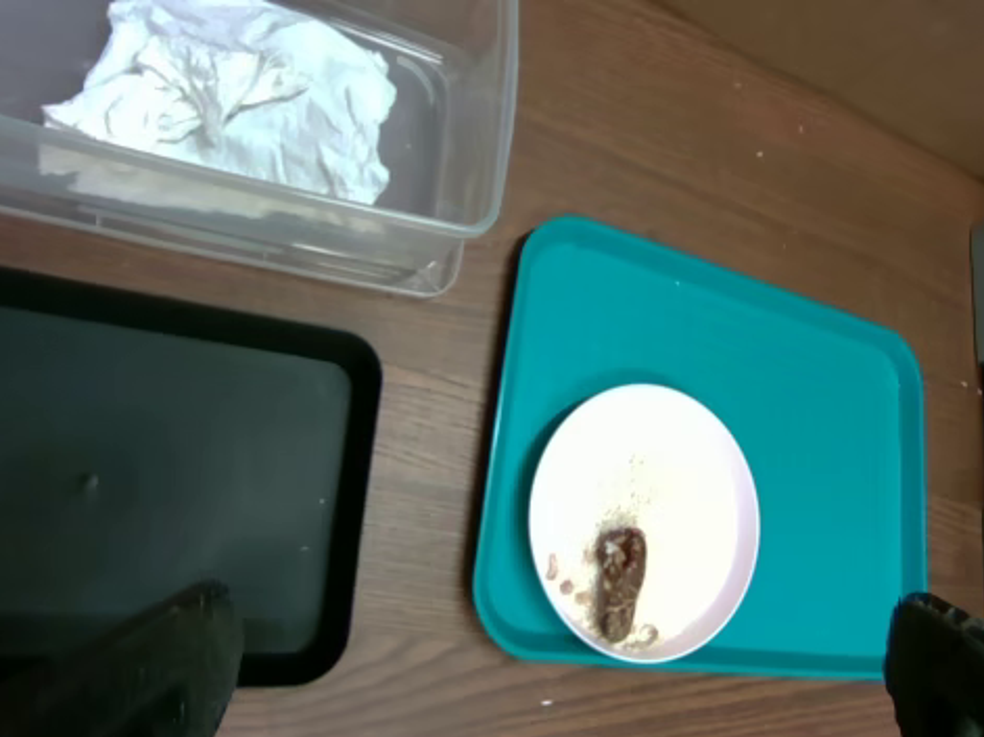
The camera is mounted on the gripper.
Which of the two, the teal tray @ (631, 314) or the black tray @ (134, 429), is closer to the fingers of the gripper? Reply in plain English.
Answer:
Of the black tray @ (134, 429) and the teal tray @ (631, 314), the fingertips are closer to the black tray.
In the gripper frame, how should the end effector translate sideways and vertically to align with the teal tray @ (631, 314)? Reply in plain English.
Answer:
The in-plane displacement from the gripper axis to the teal tray @ (631, 314) amounts to 0.049 m right and 0.111 m down.
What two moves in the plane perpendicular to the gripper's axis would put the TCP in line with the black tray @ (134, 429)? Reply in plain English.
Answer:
Aligning the claw with the black tray @ (134, 429) in the tool frame takes 0.228 m left and 0.109 m down.
